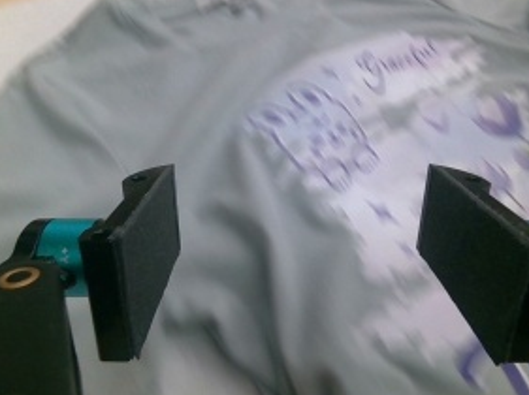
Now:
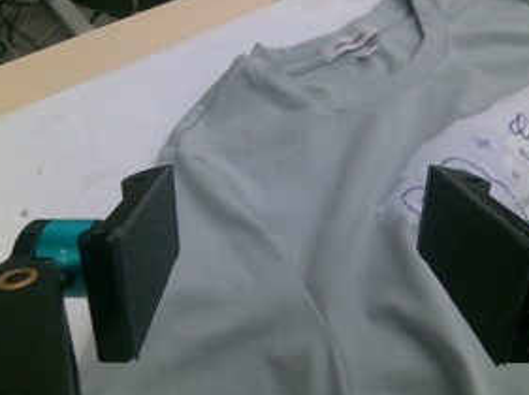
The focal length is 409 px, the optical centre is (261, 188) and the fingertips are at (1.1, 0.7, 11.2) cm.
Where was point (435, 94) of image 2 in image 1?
[298, 38]
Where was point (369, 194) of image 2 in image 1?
[221, 117]
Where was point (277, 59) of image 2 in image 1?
[149, 5]
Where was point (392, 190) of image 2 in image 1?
[241, 111]
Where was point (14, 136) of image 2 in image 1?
out of view
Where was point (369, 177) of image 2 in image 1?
[221, 101]
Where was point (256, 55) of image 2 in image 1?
out of view
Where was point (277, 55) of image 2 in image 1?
[151, 3]
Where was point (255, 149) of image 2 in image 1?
[112, 78]
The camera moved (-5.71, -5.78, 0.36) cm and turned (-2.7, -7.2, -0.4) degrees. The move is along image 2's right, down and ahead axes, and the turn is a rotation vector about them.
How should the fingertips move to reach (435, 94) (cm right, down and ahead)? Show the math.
Match in image 1: (298, 38)
Lens distortion: small
Without the rotation = (298, 38) rotated by (2.7, 7.2, 0.4) degrees = (353, 13)
Shift in x = 353 - 435 = -82 px
Pixels from centre = 353 - 261 = 92 px
Depth = (focal length · move right - pixels from centre · move ahead) / shift = (409 · (-5.71) - 92 · 0.36) / (-82) = (-2335.39 - 33.12) / (-82) = -2368.51 / (-82) = 28.9 cm
Right of the camera = (x - centre x) · depth / focal length = (435 - 261) · 28.9 / 409 = 12.3 cm
Down from the camera = (y - centre y) · depth / focal length = (94 - 188) · 28.9 / 409 = -6.6 cm
Offset = (right, down, depth) - fingertips = (12.3, -6.6, 28.9) - (1.1, 0.7, 11.2) = (11.2, -7.3, 17.7) cm
Between the fingers? no
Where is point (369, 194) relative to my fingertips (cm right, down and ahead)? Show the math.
Match in image 1: (221, 117)
Lens distortion: small
Without the rotation = (221, 117) rotated by (2.7, 7.2, 0.4) degrees = (273, 97)
Shift in y = 97 - 194 = -97 px
Pixels from centre = 97 - 188 = -91 px
Depth = (focal length · move down - pixels from centre · move ahead) / shift = (409 · (-5.78) - (-91) · 0.36) / (-97) = (-2364.02 - (-32.76)) / (-97) = -2331.26 / (-97) = 24.0 cm
Right of the camera = (x - centre x) · depth / focal length = (369 - 261) · 24.0 / 409 = 6.3 cm
Down from the camera = (y - centre y) · depth / focal length = (194 - 188) · 24.0 / 409 = 0.4 cm
Offset = (right, down, depth) - fingertips = (6.3, 0.4, 24.0) - (1.1, 0.7, 11.2) = (5.2, -0.3, 12.8) cm
Between the fingers? no
